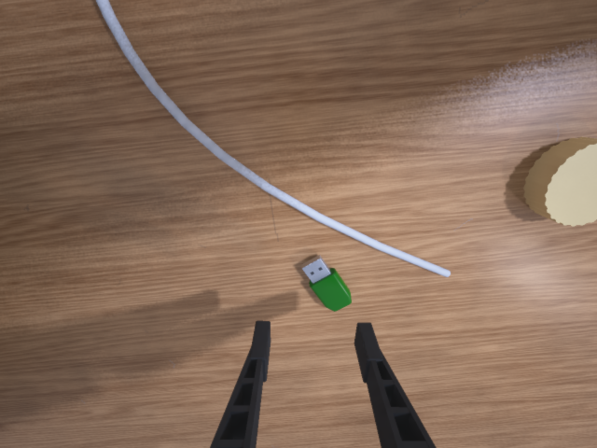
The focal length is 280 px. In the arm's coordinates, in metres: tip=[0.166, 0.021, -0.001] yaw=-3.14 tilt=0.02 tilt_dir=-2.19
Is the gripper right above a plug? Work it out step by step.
Plug: at (326, 284)
Going straight down, the gripper lands at: (308, 283)
Gap right in the picture ≈ 0.010 m
Gap up in the picture ≈ 0.005 m
Picture right, in the arm's axes = (cos(yaw), sin(yaw)) = (cos(-3.14), sin(-3.14)) = (-1.000, -0.002)
Picture up, in the arm's axes = (-sin(yaw), cos(yaw)) = (0.002, -1.000)
Move = gap right × picture right + gap up × picture up = 0.010 × (-1.000, -0.002) + 0.005 × (0.002, -1.000) = (-0.010, -0.005) m
Goal = tip + move = (0.166, 0.021) + (-0.010, -0.005) = (0.156, 0.016) m
Distance to move = √((-0.010)² + (-0.005)²) = 0.011 m
Lined up (within 0.02 m)? 0.011 < 0.02, so yes
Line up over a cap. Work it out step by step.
Cap: at (565, 183)
Going straight down, the gripper lands at: (308, 283)
Gap right in the picture ≈ 0.117 m
Gap up in the picture ≈ 0.067 m
Picture right, in the arm's axes = (cos(yaw), sin(yaw)) = (cos(-3.14), sin(-3.14)) = (-1.000, -0.002)
Picture up, in the arm's axes = (-sin(yaw), cos(yaw)) = (0.002, -1.000)
Move = gap right × picture right + gap up × picture up = 0.117 × (-1.000, -0.002) + 0.067 × (0.002, -1.000) = (-0.117, -0.067) m
Goal = tip + move = (0.166, 0.021) + (-0.117, -0.067) = (0.049, -0.046) m
Distance to move = √((-0.117)² + (-0.067)²) = 0.135 m
Lined up before moving (within 0.02 m)? 0.135 ≥ 0.02, so no
